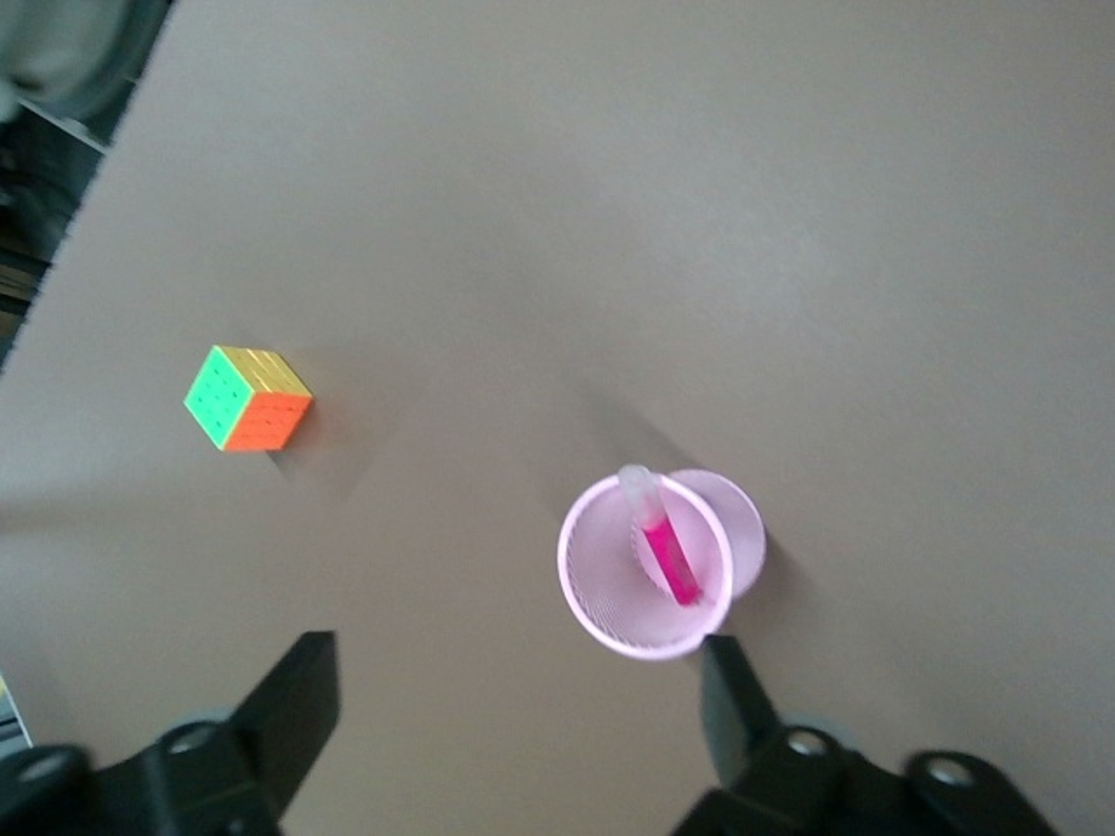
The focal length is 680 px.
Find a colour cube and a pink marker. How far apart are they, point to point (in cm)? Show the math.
Colour cube: pixel (248, 399), depth ≈ 50.5 cm
Pink marker: pixel (662, 549), depth ≈ 35.3 cm
Offset across the image ≈ 30.0 cm
Depth offset = 50.5 - 35.3 = 15.2 cm
Distance = √(offset across the image² + depth offset²) = √(30.0² + 15.2²) = 33.6 cm
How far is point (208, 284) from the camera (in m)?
0.62
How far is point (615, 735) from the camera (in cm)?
43.3
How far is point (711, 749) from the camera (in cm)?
14.2
